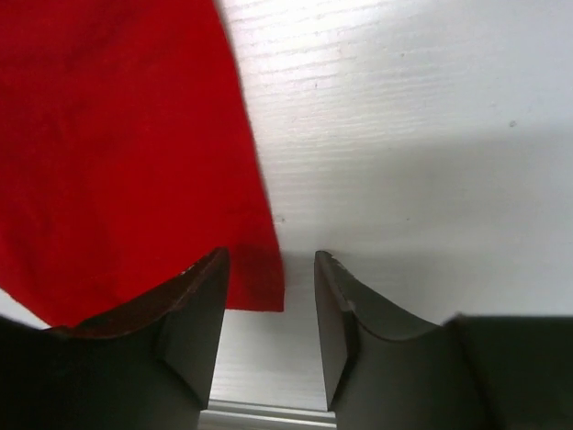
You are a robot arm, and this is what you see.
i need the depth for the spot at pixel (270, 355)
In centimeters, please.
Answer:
17.7 cm
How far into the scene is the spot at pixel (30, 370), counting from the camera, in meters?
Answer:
0.042 m
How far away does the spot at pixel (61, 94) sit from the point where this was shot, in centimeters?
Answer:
14.7 cm
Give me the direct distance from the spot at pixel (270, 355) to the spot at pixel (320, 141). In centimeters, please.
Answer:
10.9 cm
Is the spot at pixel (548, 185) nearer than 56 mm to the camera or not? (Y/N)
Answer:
N
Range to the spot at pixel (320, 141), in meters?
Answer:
0.131 m
